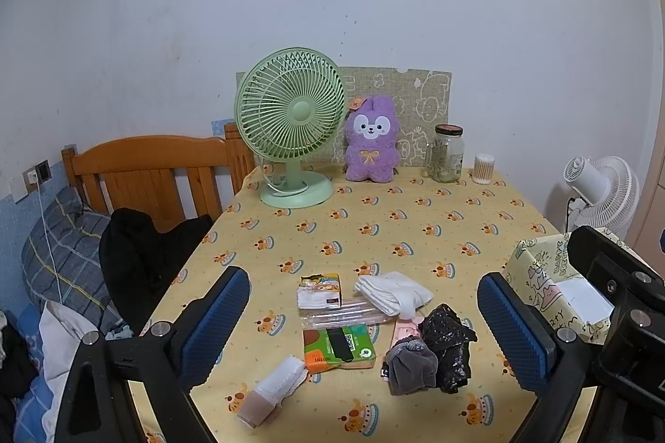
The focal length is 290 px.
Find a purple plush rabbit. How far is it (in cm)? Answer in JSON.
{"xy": [372, 145], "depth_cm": 69.0}
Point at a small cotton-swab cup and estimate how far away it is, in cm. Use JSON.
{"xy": [483, 169], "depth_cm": 70.8}
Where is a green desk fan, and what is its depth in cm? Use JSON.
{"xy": [292, 124], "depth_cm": 48.1}
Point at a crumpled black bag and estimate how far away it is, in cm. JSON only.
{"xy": [448, 345], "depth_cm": 25.5}
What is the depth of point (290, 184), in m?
0.637
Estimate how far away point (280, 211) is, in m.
0.575
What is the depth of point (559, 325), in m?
0.208
